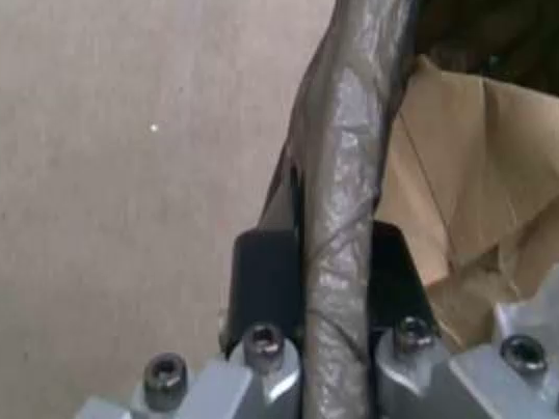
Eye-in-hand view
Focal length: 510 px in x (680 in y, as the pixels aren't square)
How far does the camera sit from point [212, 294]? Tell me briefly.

Estimated at 56.4 cm.

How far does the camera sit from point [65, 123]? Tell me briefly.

Estimated at 67.3 cm.

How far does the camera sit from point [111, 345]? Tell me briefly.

Estimated at 53.7 cm.

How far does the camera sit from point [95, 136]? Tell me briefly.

Estimated at 66.5 cm.

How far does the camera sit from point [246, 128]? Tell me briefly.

Estimated at 67.3 cm.

